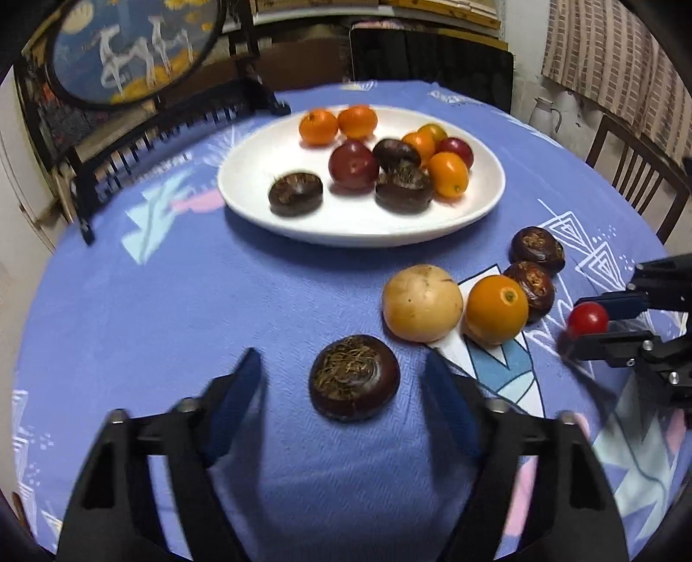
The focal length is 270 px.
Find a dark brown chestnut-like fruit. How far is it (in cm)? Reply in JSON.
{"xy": [354, 375], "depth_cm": 10.6}
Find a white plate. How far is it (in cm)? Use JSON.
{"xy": [272, 153], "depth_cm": 25.2}
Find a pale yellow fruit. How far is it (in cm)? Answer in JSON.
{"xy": [421, 299], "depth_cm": 11.8}
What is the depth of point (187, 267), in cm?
17.8
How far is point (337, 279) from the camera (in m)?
0.162
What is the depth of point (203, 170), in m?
0.280
